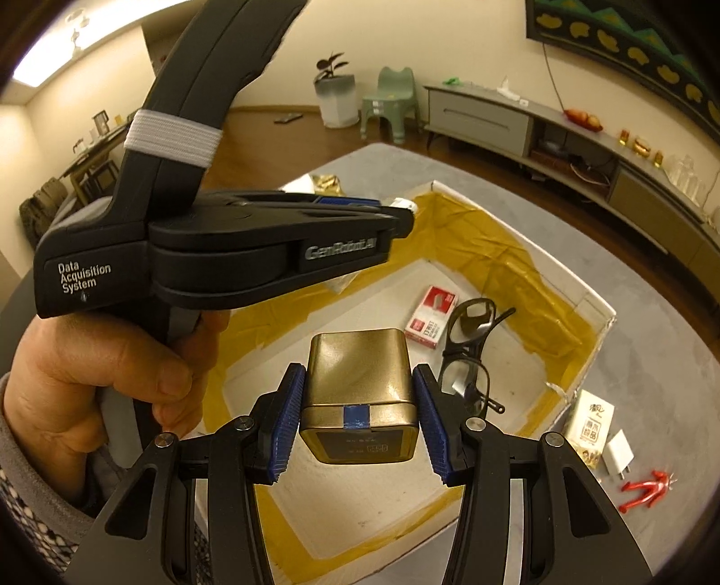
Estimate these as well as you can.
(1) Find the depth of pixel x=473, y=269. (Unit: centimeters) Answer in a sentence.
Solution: I'd say 28.6cm.
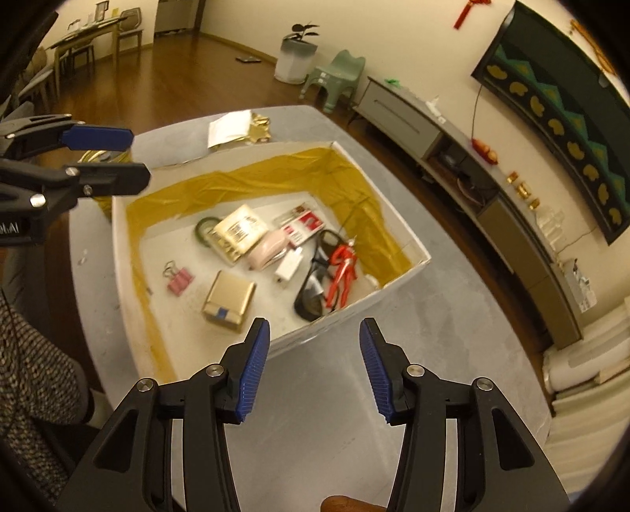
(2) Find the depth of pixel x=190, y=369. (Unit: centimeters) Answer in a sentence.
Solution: I'd say 23.1cm.
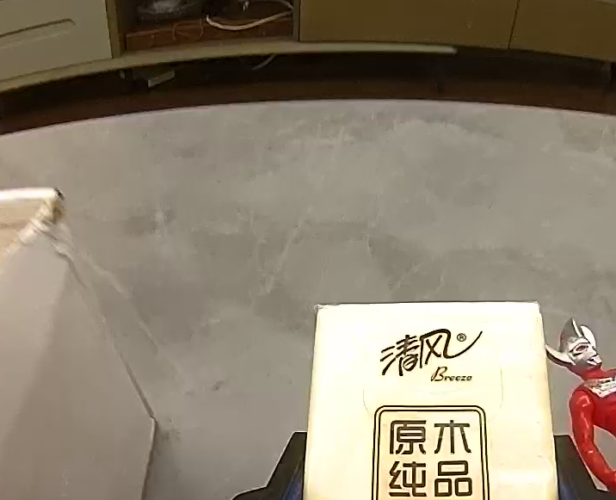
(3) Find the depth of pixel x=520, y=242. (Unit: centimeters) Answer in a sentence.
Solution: I'd say 30.3cm.
